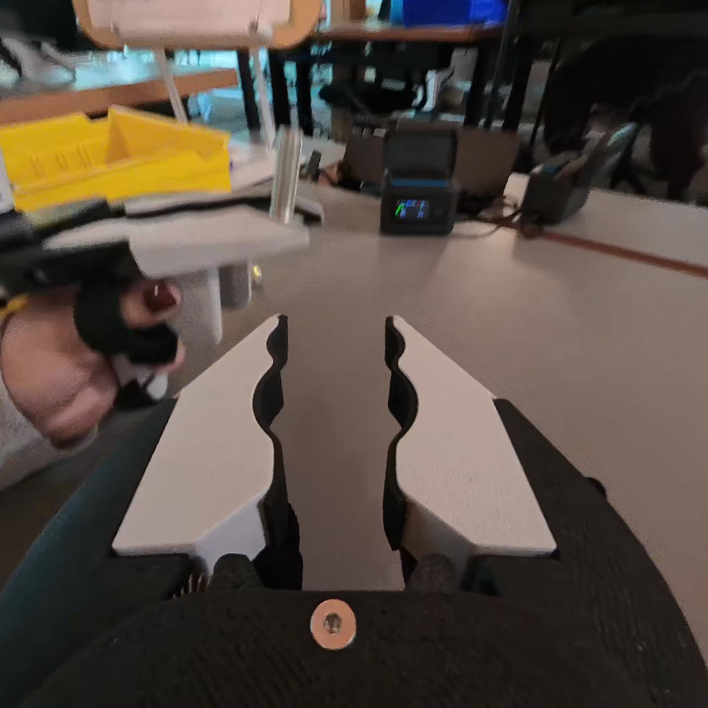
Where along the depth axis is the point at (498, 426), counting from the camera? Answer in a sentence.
The camera is separated from the point at (498, 426) by 88 mm.
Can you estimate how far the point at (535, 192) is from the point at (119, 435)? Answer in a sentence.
The actual distance between the point at (119, 435) and the point at (535, 192) is close to 442 mm.
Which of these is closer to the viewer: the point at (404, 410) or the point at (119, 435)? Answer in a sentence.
Of the point at (404, 410) and the point at (119, 435), the one in front from the camera's view is the point at (404, 410).
